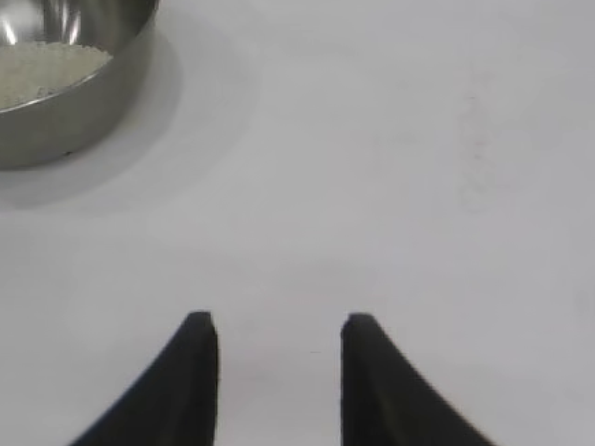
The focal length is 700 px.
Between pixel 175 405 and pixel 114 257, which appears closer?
pixel 175 405

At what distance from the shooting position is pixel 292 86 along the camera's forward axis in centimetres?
37.9

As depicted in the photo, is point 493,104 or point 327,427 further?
point 493,104

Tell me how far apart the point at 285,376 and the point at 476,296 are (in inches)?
3.46

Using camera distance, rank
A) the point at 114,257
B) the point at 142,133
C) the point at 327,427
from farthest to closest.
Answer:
the point at 142,133, the point at 114,257, the point at 327,427

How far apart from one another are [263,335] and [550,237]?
13.6cm

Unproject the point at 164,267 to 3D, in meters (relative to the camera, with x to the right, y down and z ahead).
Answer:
(-0.058, 0.019, 0.308)

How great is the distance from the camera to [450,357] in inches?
11.09

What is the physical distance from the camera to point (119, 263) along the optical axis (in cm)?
30.9

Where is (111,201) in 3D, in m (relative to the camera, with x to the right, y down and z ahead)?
(-0.088, -0.010, 0.330)

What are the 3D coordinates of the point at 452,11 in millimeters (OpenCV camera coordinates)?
(93, -127, 419)

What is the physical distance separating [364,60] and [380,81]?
0.76 inches

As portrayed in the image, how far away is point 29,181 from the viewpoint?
338mm

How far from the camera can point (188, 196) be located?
33.2 cm

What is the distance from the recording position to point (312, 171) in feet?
1.119

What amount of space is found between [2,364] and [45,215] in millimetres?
74

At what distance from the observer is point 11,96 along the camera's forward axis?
0.372 m

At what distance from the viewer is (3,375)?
278 mm

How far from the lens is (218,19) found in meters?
0.418

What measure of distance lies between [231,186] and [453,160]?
10.9cm

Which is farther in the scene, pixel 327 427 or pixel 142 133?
pixel 142 133

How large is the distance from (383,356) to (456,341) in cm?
19.0

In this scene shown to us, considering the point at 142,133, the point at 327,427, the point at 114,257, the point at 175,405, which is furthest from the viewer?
the point at 142,133
